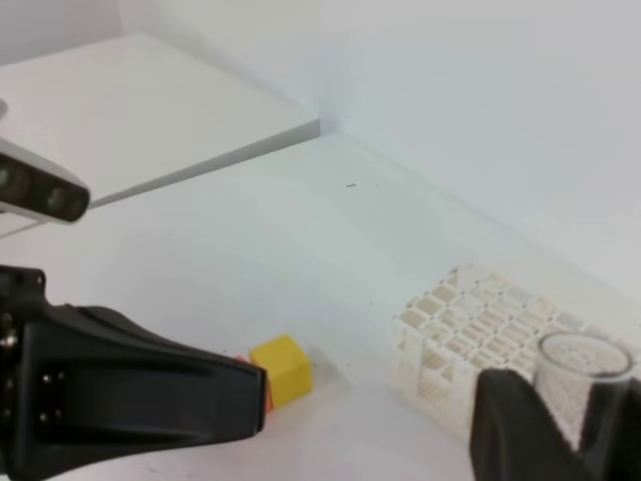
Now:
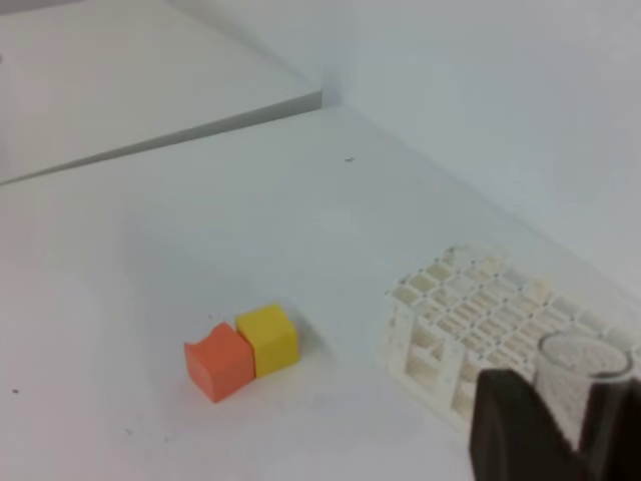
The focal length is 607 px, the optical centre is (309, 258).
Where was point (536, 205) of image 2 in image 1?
[535, 220]
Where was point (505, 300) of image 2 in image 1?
[510, 317]
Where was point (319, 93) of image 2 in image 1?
[317, 122]
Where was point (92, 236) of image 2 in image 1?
[105, 278]
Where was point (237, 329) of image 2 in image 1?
[252, 361]
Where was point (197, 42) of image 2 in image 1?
[195, 80]
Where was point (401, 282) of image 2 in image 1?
[407, 305]
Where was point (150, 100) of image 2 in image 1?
[153, 140]
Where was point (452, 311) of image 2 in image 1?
[459, 331]
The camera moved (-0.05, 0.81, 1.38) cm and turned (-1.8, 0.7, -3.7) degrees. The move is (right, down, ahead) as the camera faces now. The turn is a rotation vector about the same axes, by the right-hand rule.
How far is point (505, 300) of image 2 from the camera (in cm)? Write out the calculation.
Match in image 1: (510, 317)
Lens distortion: small
With the camera's turn undone = (510, 317) rotated by (1.8, -0.7, 3.7) degrees = (498, 310)
Parallax in y = 310 - 300 = 10 px
Pixels from centre = 310 - 258 = 52 px
Depth = (focal length × move down - pixels from centre × move ahead) / parallax = (607 × 0.81 - 52 × 1.38) / 10 = (491.67 - 71.76) / 10 = 419.91 / 10 = 42.0 cm
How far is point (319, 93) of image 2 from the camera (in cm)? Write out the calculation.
Match in image 1: (317, 122)
Lens distortion: small
With the camera's turn undone = (317, 122) rotated by (1.8, -0.7, 3.7) degrees = (319, 102)
Parallax in y = 102 - 93 = 9 px, too small to triangulate
Depth by eye ≈ 85.0 cm
